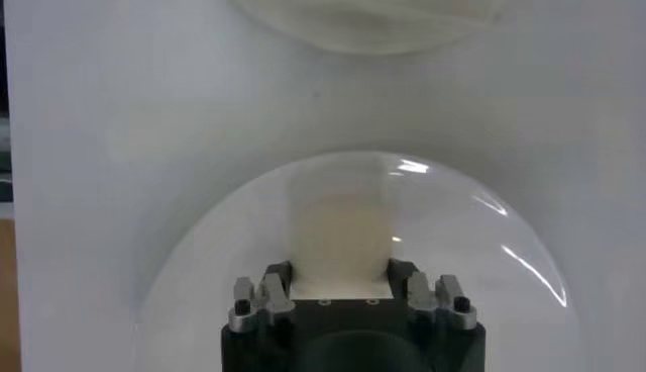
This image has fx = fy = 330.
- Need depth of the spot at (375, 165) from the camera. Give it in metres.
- 0.22 m.
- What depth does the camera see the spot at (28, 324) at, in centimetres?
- 23 cm.
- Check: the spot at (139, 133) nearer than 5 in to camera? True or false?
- False.
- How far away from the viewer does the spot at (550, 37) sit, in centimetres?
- 26 cm.
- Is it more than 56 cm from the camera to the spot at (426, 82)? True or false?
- False.
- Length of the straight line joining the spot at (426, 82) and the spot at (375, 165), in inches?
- 3 in.
